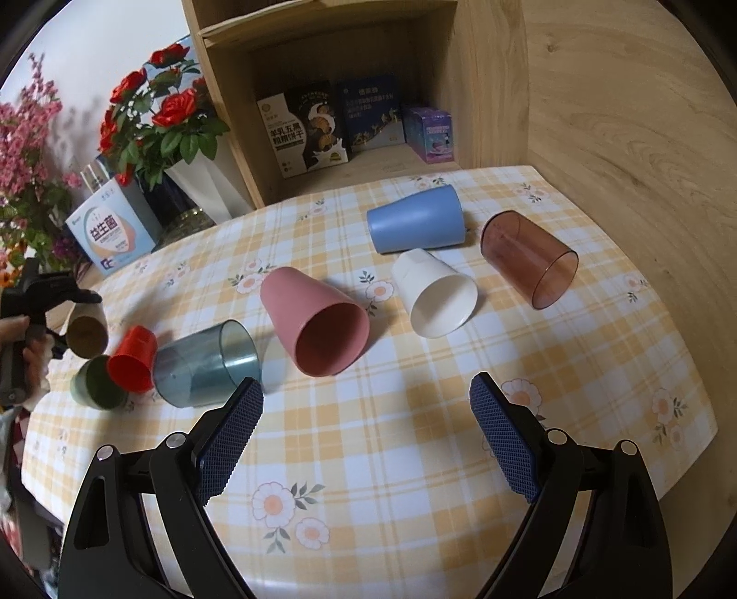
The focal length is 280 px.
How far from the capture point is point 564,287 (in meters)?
0.241

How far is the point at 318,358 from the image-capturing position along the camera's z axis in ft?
0.816

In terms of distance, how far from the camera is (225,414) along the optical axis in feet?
0.271

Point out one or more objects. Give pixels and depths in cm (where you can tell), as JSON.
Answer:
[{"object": "white box", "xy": [111, 231]}, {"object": "wooden wall", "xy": [622, 115]}, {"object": "wooden shelf", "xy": [484, 92], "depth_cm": 36.5}]

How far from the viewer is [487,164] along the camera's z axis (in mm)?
477

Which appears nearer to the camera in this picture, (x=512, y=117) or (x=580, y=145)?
(x=580, y=145)

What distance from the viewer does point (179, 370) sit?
0.206 metres

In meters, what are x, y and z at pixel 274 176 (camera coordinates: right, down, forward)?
(-0.204, -0.295, 0.581)

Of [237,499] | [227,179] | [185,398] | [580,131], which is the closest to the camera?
[237,499]

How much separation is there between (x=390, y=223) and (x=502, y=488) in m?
0.275

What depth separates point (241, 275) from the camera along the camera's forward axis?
0.375 meters

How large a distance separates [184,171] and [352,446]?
52.4 centimetres

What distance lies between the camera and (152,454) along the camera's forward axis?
0.194ft

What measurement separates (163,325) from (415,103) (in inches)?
29.41

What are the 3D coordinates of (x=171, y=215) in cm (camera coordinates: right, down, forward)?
(-57.0, -26.7, 67.4)

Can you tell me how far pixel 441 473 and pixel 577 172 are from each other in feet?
1.557

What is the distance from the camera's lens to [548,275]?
22.3 cm

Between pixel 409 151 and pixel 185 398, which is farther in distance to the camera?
pixel 409 151
